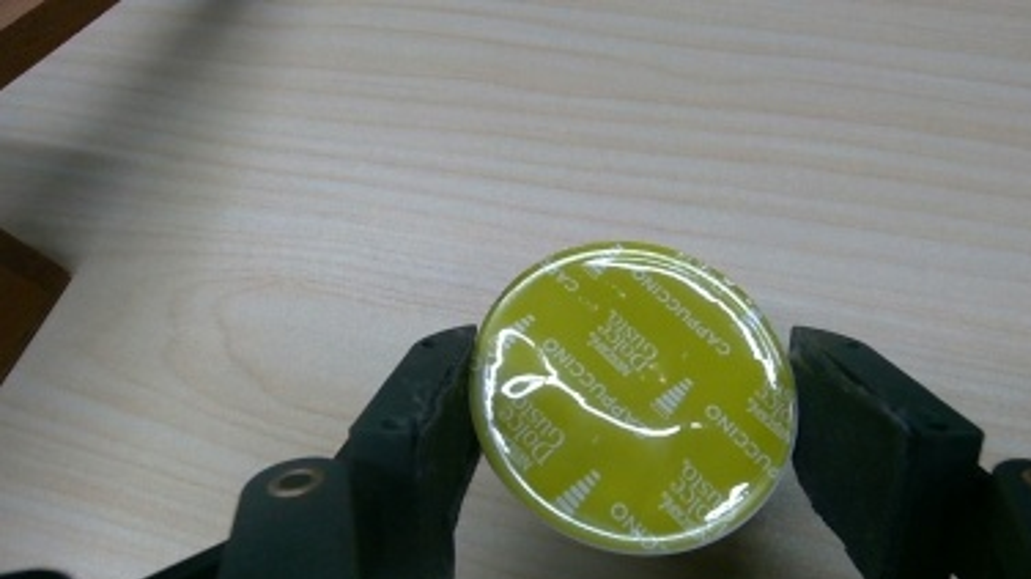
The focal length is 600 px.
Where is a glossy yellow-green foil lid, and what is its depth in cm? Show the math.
Position in the image: (634, 388)
Opposite edges: (472, 399), (793, 399)
Span in the image = 793 - 472 = 321 px
Real span ~ 4.5 cm
Depth = focal length * real span / span in the image = 600 * 4.5 / 321 = 8.4 cm
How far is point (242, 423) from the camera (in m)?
0.134
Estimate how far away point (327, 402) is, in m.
0.135
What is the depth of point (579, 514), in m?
0.079
